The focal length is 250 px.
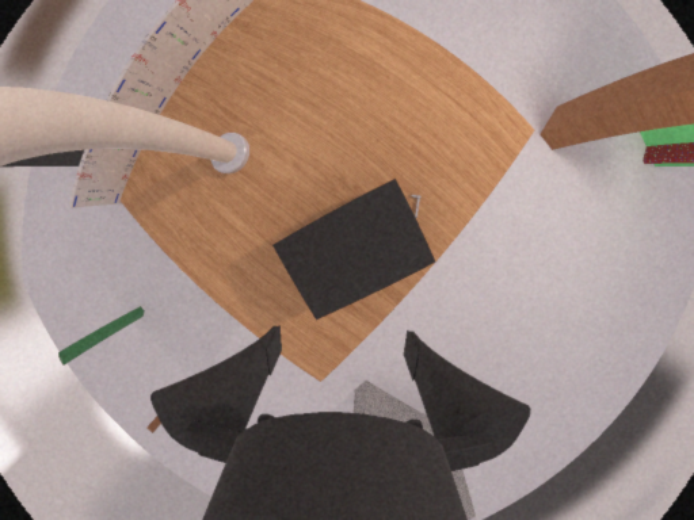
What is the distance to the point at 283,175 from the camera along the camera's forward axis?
48.2 cm

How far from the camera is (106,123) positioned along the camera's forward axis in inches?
4.75

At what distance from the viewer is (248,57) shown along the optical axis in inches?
16.70

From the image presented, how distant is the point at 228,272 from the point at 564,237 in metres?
1.832

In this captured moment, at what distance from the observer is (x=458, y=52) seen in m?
1.037

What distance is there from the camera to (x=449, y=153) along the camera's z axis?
45.0 cm

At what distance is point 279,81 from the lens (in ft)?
1.435

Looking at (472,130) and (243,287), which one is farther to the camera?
(243,287)

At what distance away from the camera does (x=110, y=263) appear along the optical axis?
1.490 meters

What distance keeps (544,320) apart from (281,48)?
198.6 cm

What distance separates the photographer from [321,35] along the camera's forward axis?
1.333 ft

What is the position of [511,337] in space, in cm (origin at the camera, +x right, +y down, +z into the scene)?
(109.6, 51.9, 138.4)

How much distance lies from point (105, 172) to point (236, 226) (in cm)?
42.0

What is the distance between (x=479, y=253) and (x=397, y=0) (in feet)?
5.553

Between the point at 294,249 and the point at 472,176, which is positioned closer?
the point at 294,249

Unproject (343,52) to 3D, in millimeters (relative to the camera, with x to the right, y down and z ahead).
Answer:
(-7, -446, 415)

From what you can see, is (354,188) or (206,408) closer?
(206,408)
